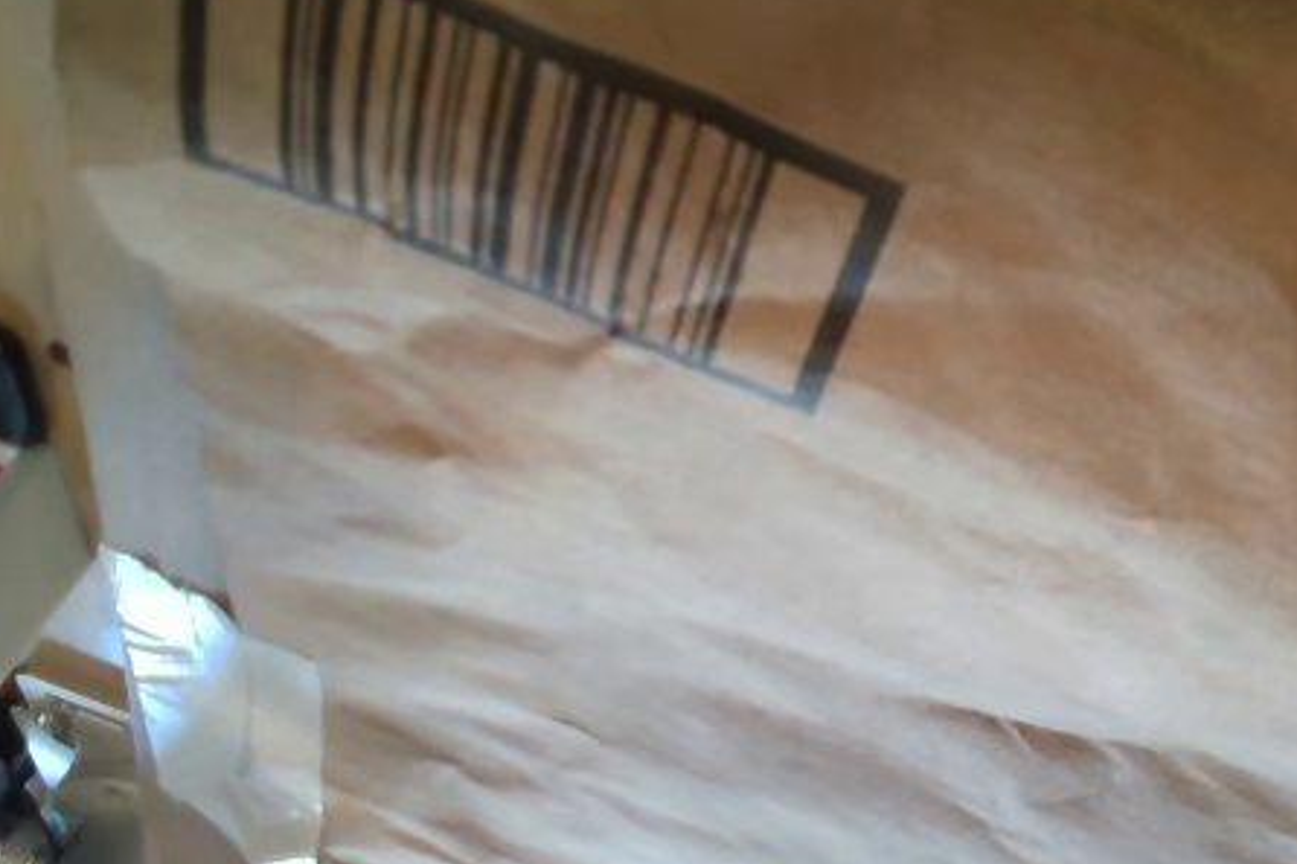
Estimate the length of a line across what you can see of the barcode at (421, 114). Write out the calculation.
Actual span ≈ 7.1 cm
Edges: (181, 8), (859, 307)
Span in pixels = sqrt((859 - 181)^2 + (307 - 8)^2) = 741 px
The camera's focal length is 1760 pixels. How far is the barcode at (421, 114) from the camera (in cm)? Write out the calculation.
Distance = focal length * actual span / span in pixels = 1760 * 7.1 / 741 = 16.9 cm
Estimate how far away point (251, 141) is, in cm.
18.1
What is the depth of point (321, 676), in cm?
35.5
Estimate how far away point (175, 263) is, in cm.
20.8
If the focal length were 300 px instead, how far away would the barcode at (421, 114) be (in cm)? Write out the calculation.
Distance = focal length * actual span / span in pixels = 300 * 7.1 / 741 = 2.9 cm
